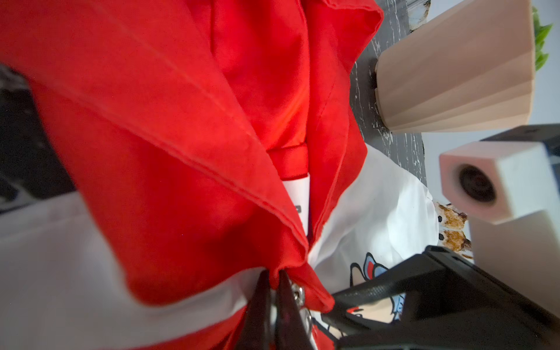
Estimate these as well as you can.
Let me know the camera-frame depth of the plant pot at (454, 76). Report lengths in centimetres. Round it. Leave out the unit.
18

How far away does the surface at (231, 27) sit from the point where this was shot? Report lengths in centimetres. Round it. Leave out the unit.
8

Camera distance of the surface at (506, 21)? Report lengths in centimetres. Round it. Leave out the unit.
15

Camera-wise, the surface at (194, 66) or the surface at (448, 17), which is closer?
surface at (194, 66)

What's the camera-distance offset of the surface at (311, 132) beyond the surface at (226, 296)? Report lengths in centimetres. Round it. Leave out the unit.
3

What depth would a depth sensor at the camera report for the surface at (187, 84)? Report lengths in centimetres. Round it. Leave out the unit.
6

